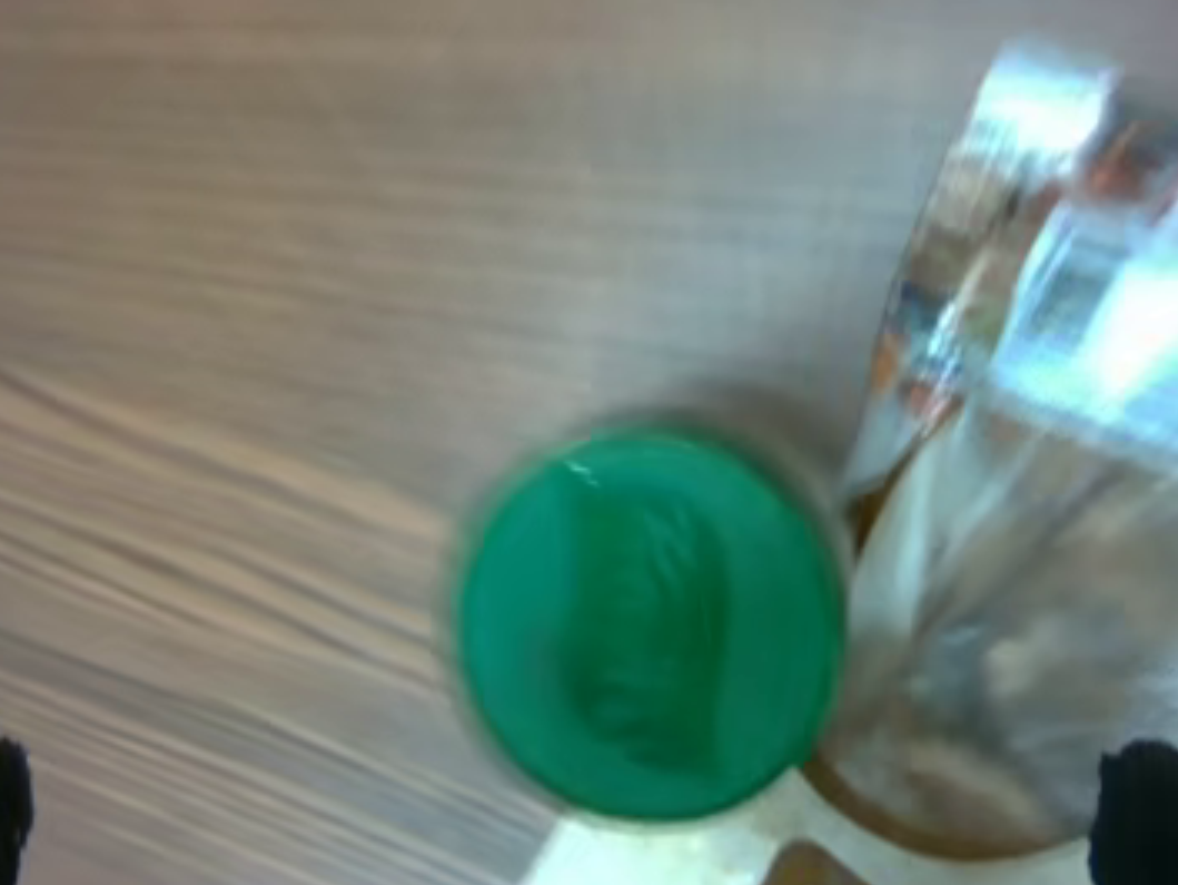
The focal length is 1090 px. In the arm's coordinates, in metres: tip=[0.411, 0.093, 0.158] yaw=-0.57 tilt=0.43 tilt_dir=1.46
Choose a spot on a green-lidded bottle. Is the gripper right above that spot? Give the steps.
Green-lidded bottle: pixel (652, 566)
Where the gripper would land: (678, 601)
Offset right in the image ≈ -0.004 m
Offset up in the image ≈ 0.006 m
Image right, in the arm's axes = (cos(yaw), sin(yaw)) = (cos(-0.57), sin(-0.57)) = (0.842, -0.540)
Image up, in the arm's axes = (-sin(yaw), cos(yaw)) = (0.540, 0.842)
Move = offset right * image right + offset up * image up = -0.004 * (0.842, -0.540) + 0.006 * (0.540, 0.842) = (0.000, 0.007) m
Goal = tip + move = (0.411, 0.093) + (0.000, 0.007) = (0.411, 0.100) m
Length of the move = sqrt(0.000^2 + 0.007^2) = 0.007 m
Lined up (within 0.02 m)? 0.007 < 0.02, so yes
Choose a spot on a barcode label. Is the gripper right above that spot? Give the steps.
Barcode label: pixel (1142, 348)
Where the gripper would land: (678, 601)
Offset right in the image ≈ 0.082 m
Offset up in the image ≈ 0.041 m
Image right, in the arm's axes = (cos(yaw), sin(yaw)) = (cos(-0.57), sin(-0.57)) = (0.842, -0.540)
Image up, in the arm's axes = (-sin(yaw), cos(yaw)) = (0.540, 0.842)
Move = offset right * image right + offset up * image up = 0.082 * (0.842, -0.540) + 0.041 * (0.540, 0.842) = (0.091, -0.010) m
Goal = tip + move = (0.411, 0.093) + (0.091, -0.010) = (0.502, 0.083) m
Length of the move = sqrt(0.091^2 + (-0.010)^2) = 0.092 m
Lined up (within 0.02 m)? 0.092 >= 0.02, so no
